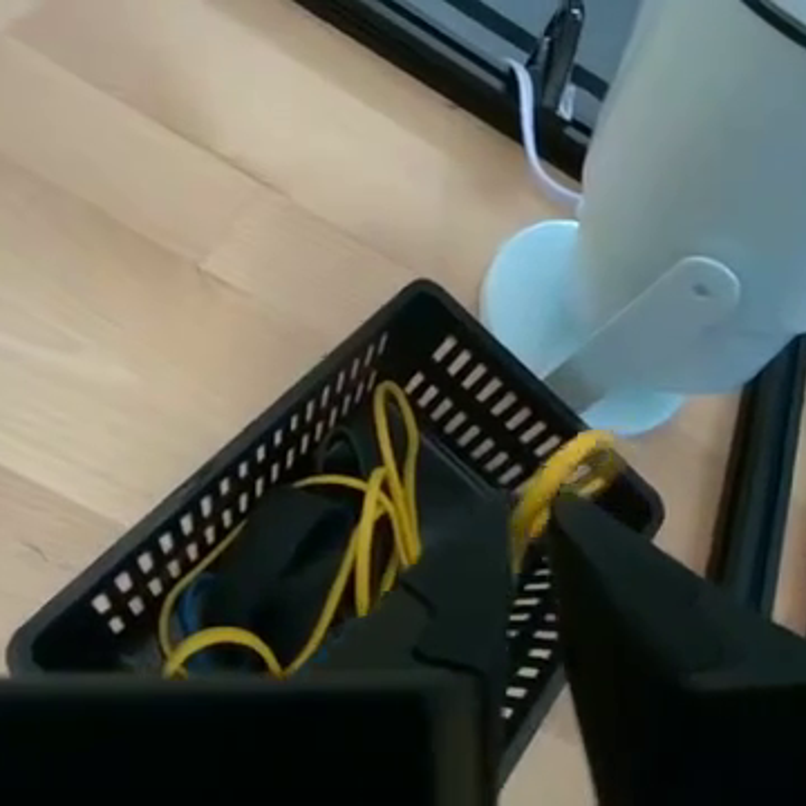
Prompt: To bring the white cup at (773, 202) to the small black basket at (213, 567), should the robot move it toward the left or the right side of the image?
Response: left

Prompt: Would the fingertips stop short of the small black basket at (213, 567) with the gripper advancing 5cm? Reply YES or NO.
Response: YES

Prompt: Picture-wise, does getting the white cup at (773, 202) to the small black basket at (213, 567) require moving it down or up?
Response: down

